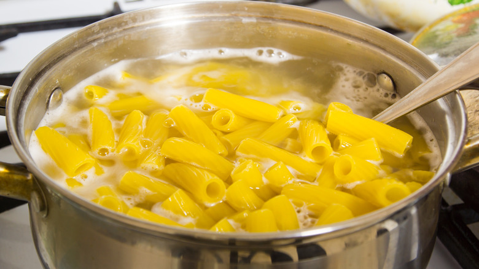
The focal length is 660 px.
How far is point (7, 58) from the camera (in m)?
0.44
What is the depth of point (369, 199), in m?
0.29
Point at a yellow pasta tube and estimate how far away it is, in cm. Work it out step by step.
Location: (327, 197)
Edges: (282, 188), (376, 208)
Apparent span = √((376 − 282)² + (208 − 188)²) = 96 px
Real span ≈ 4.2 cm
Depth = focal length × real span / apparent span = 660 × 4.2 / 96 = 28.9 cm
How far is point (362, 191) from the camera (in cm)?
29.9
